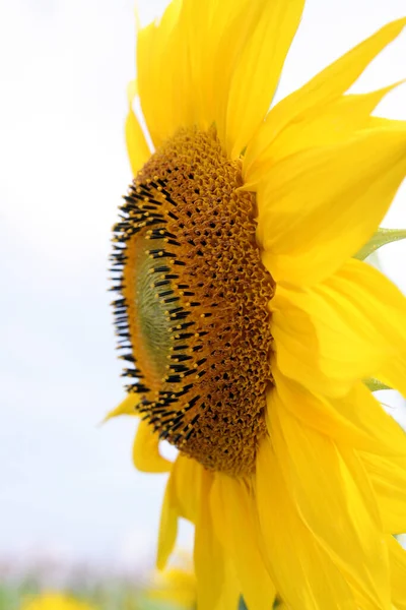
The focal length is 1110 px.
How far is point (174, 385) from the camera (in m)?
0.38
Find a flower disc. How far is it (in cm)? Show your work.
Position in the image: (196, 303)
Endpoints: (178, 132), (214, 468)
Size in the image = sqrt((214 - 178)**2 + (468 - 132)**2) = 338 px
True size ~ 11.2 cm
Depth = focal length * true size / size in the image = 1110 * 11.2 / 338 = 36.8 cm
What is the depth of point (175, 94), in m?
0.40
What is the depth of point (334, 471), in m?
0.33
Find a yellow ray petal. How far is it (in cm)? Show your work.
Position in the image: (294, 545)
Endpoints: (260, 445), (323, 608)
Size in the image = sqrt((323 - 260)**2 + (608 - 445)**2) = 175 px
True size ~ 5.5 cm
Depth = focal length * true size / size in the image = 1110 * 5.5 / 175 = 34.9 cm
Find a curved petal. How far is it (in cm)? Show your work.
Position in the image: (332, 502)
Endpoints: (273, 392), (389, 608)
Size in the image = sqrt((389 - 273)**2 + (608 - 392)**2) = 245 px
True size ~ 7.1 cm
Depth = focal length * true size / size in the image = 1110 * 7.1 / 245 = 32.2 cm
